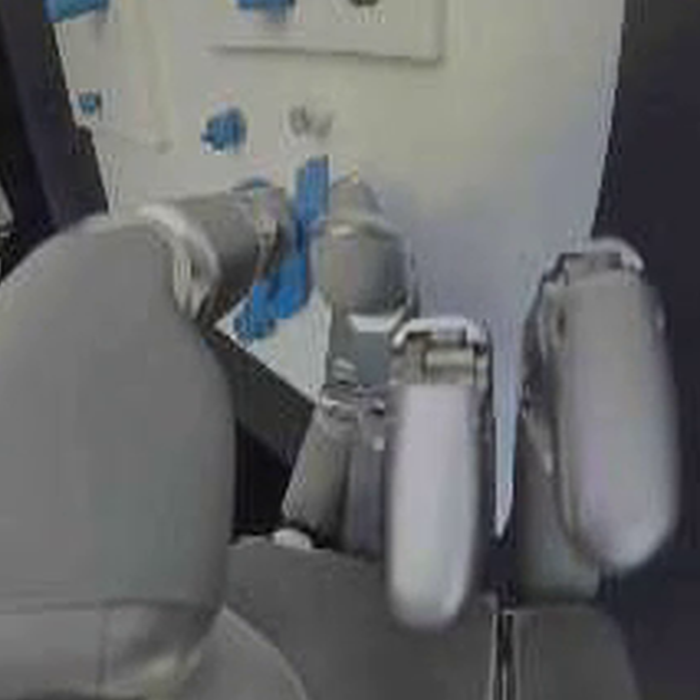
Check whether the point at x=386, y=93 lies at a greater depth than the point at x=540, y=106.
Yep.

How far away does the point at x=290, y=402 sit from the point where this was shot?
Approx. 0.282 metres.

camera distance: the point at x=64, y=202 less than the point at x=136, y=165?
Nope.

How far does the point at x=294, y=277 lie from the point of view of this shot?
Approx. 0.203 metres.

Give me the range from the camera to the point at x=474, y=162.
Approx. 0.134 metres.

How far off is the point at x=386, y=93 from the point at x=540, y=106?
Approx. 0.052 metres.

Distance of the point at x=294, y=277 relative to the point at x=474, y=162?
Approx. 0.097 metres.

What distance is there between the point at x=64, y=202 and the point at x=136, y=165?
Approx. 0.251 metres.

